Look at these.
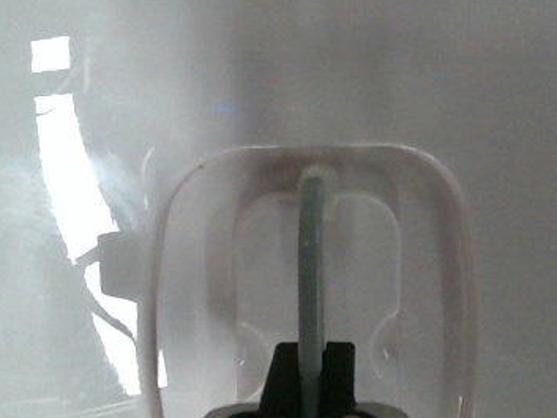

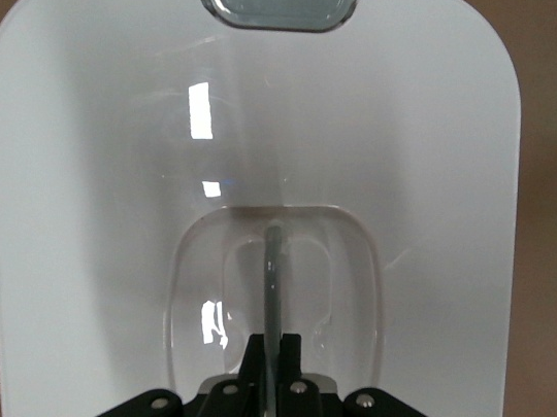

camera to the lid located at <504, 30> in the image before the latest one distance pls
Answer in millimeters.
180

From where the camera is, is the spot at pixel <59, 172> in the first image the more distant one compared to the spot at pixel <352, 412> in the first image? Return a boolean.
true

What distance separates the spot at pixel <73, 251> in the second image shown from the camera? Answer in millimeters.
188

